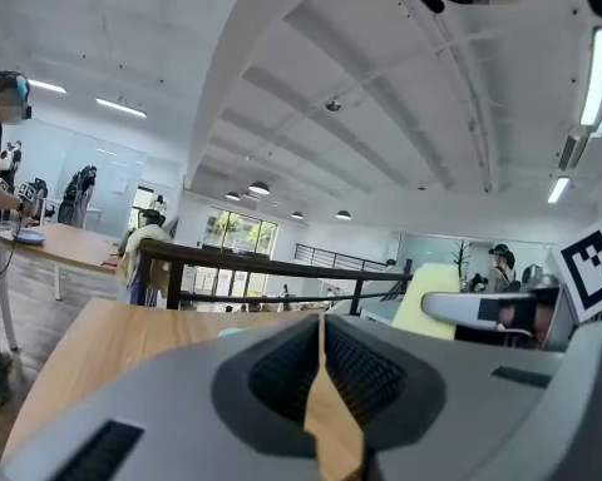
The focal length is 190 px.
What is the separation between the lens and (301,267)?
1.196m

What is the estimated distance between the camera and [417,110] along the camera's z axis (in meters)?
2.253

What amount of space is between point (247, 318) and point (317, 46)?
106.19 inches

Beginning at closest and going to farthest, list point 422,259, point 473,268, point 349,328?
1. point 349,328
2. point 473,268
3. point 422,259

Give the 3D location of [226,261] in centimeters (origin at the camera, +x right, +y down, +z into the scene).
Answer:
(-37.3, 10.7, 92.5)

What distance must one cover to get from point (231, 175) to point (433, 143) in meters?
6.023

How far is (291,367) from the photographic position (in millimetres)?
81

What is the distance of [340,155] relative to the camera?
4383mm

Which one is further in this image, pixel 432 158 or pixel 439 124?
pixel 432 158

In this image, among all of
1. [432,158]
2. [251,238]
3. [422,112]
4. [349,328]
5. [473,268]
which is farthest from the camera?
[251,238]

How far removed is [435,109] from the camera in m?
2.048

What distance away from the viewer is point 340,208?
21.635 feet

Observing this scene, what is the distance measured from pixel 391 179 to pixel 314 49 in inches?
152.03

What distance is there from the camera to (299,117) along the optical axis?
320.7 cm

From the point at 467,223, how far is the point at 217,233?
720.0 cm

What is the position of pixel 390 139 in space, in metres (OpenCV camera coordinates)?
(1.826, -2.061, 3.285)

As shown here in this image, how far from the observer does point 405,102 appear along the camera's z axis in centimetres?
216.9

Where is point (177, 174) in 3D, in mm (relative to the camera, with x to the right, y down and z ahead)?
(-3188, -1613, 4241)

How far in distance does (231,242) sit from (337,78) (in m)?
5.296

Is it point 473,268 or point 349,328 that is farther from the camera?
point 473,268

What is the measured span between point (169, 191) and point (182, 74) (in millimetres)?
2822

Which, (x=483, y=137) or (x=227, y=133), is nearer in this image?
(x=483, y=137)

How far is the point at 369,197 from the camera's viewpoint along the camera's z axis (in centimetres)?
591.8
